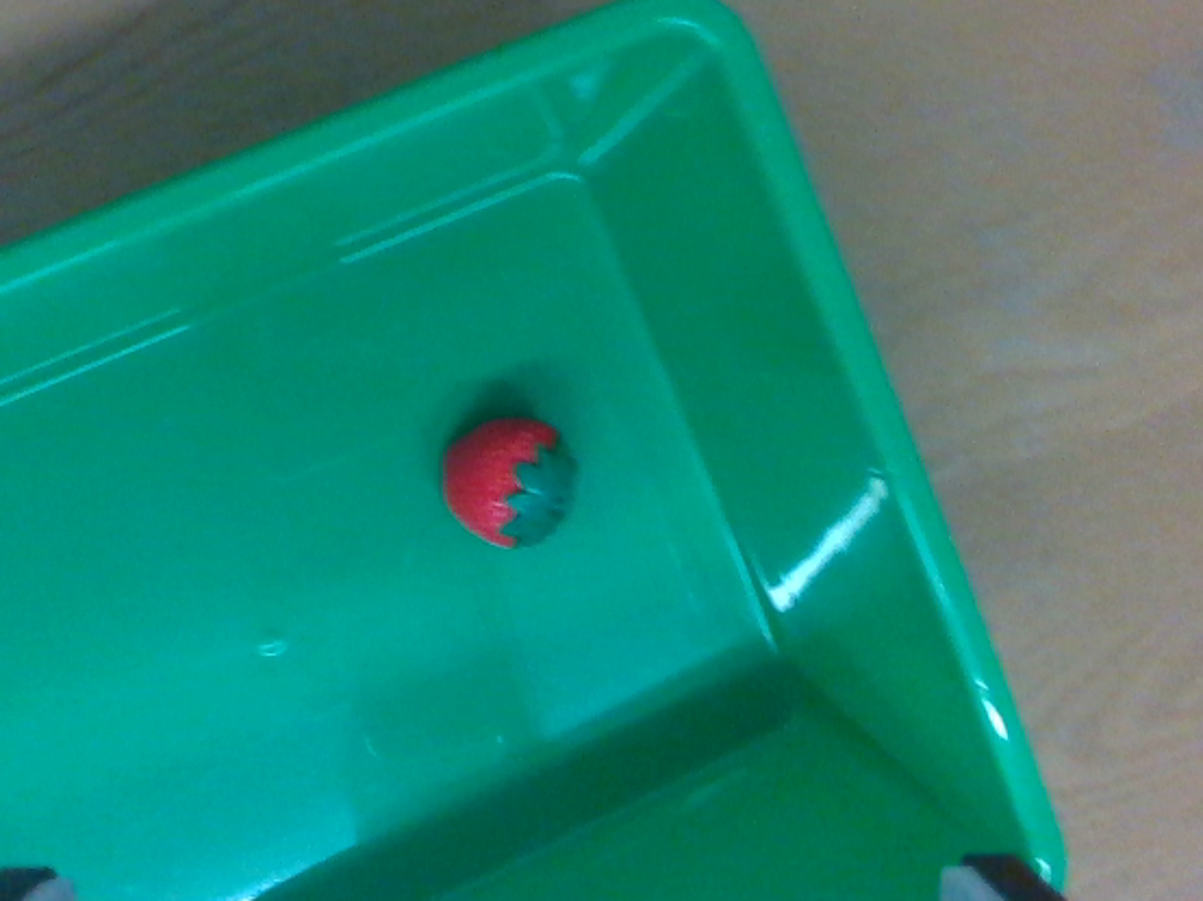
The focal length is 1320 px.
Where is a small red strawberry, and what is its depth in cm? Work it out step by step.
Pixel: (509, 483)
Endpoints: (508, 417), (508, 546)
Size in the image = 546 - 417 = 129 px
Real size ≈ 2.9 cm
Depth = focal length × real size / size in the image = 1320 × 2.9 / 129 = 29.7 cm
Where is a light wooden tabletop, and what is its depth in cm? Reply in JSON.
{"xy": [1030, 116], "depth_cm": 31.1}
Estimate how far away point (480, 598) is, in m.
0.311
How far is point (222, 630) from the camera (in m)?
0.309
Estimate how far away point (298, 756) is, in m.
0.312
